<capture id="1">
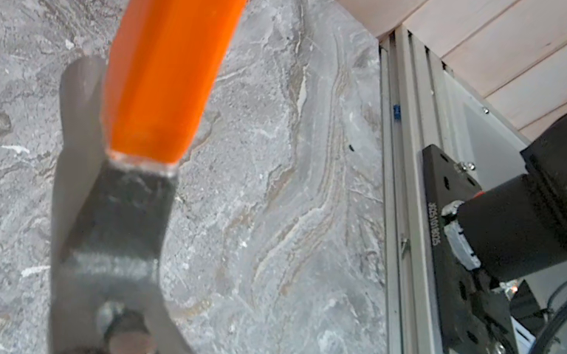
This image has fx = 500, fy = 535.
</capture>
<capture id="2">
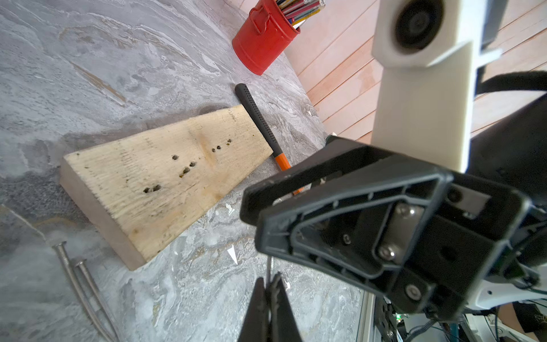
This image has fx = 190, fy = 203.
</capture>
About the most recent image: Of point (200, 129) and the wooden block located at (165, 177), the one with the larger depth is point (200, 129).
